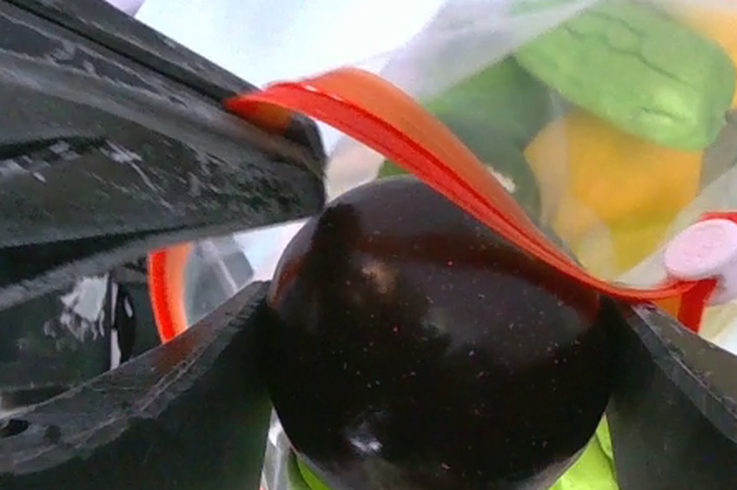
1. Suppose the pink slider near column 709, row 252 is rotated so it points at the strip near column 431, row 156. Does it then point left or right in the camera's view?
left
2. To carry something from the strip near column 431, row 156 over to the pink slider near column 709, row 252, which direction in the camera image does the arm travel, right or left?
right
